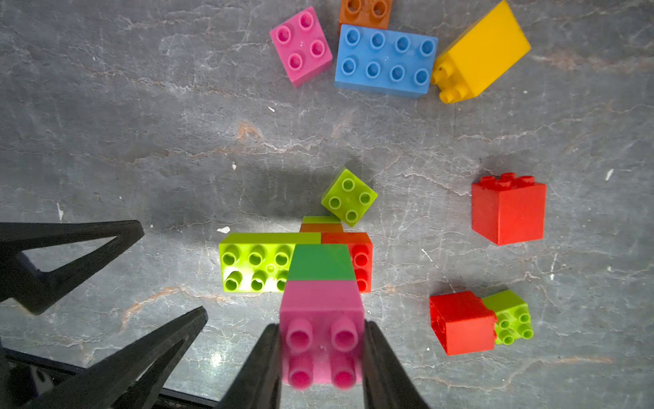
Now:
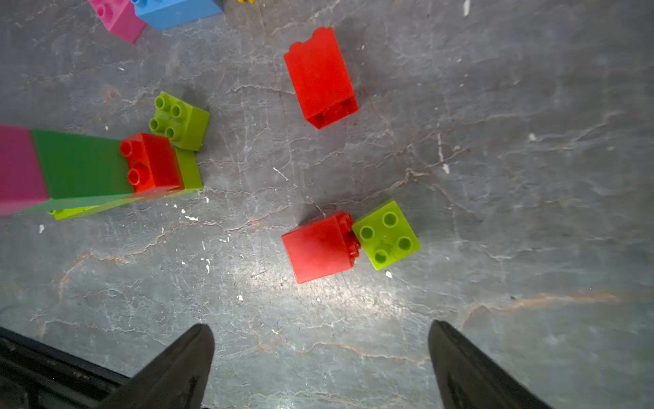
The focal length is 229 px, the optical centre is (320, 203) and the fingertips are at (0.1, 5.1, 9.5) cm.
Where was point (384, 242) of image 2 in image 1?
[514, 331]
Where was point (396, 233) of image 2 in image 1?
[524, 327]
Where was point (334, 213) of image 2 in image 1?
[464, 293]
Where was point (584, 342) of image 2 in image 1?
[585, 381]
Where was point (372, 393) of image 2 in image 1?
[447, 407]
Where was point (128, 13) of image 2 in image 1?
[320, 69]
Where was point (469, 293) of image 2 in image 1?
[535, 353]
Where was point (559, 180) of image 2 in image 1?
[612, 296]
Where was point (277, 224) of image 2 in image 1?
[411, 292]
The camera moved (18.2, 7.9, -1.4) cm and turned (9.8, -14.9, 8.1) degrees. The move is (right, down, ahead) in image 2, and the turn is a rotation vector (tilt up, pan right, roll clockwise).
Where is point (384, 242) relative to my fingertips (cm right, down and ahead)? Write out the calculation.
Same point in image 1: (514, 331)
Lens distortion: small
Corrected for the turn = (514, 331) rotated by (-9.8, 14.9, -8.1) degrees = (727, 402)
Disparity in x = 727 - 384 = 343 px
Pixels from centre = 727 - 320 = 407 px
Depth = (focal length · move right - pixels from centre · move ahead) / disparity = (229 · 18.2 - 407 · (-1.4)) / 343 = (4167.8 - (-569.8)) / 343 = 4737.6 / 343 = 13.8 cm
Right of the camera ≈ 3.9 cm
Down from the camera ≈ 2.2 cm
Offset = (right, down, depth) - fingertips = (3.9, 2.2, 13.8) - (0.1, 5.1, 9.5) = (3.8, -2.9, 4.3) cm
Is that point where the fingertips would close? no
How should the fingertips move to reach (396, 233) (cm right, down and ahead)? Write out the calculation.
Same point in image 1: (524, 327)
Lens distortion: small
Corrected for the turn = (524, 327) rotated by (-9.8, 14.9, -8.1) degrees = (746, 396)
Disparity in x = 746 - 396 = 350 px
Pixels from centre = 746 - 320 = 426 px
Depth = (focal length · move right - pixels from centre · move ahead) / disparity = (229 · 18.2 - 426 · (-1.4)) / 350 = (4167.8 - (-596.4)) / 350 = 4764.2 / 350 = 13.6 cm
Right of the camera ≈ 4.6 cm
Down from the camera ≈ 1.6 cm
Offset = (right, down, depth) - fingertips = (4.6, 1.6, 13.6) - (0.1, 5.1, 9.5) = (4.5, -3.5, 4.1) cm
Is that point where the fingertips would close? no
